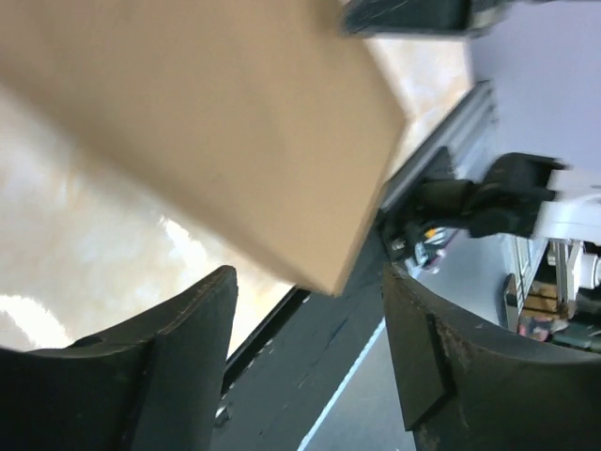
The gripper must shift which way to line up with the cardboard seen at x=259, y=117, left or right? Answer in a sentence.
For the cardboard seen at x=259, y=117, it's left.

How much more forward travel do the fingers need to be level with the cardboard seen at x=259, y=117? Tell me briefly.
About 0.117 m, forward only.

